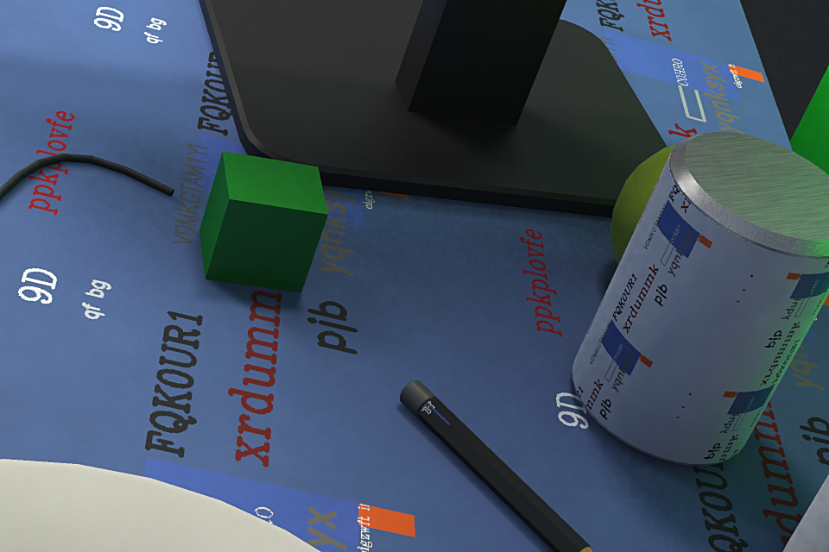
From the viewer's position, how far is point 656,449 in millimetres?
670

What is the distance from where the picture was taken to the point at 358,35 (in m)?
0.85

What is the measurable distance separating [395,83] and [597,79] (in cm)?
12.1

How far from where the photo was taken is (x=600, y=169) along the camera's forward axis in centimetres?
82.3

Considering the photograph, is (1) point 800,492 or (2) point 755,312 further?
(1) point 800,492

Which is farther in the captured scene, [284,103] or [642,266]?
[284,103]

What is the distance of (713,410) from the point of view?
0.66 metres

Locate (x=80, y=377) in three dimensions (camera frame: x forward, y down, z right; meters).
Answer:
(0.615, 0.035, -0.115)

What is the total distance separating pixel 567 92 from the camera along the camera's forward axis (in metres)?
0.87

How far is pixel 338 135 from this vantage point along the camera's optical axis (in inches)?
30.53

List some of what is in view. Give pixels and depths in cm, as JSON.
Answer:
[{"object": "can", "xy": [708, 299], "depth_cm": 63.2}]

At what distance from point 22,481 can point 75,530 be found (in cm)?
2.2

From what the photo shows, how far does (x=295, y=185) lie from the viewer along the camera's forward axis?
680mm

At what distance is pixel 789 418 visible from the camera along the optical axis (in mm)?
727

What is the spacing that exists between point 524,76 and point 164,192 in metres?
0.19

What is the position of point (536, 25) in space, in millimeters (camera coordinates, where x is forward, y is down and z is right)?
(798, -112, 55)

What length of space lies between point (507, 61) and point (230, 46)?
126mm
